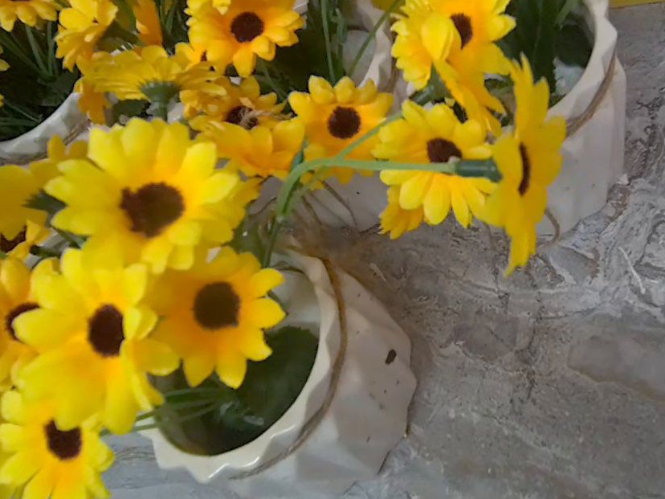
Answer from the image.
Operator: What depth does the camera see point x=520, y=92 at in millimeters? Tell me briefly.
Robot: The depth is 102 mm.
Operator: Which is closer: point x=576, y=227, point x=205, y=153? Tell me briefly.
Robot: Point x=205, y=153 sits closer.
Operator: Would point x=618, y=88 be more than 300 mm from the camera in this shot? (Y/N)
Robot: N
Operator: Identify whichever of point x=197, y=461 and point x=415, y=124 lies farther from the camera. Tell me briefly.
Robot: It would be point x=197, y=461.
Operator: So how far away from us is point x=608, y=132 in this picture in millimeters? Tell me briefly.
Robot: 200 mm, roughly.
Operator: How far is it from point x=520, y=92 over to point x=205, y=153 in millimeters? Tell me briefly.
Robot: Around 79 mm, point to point.
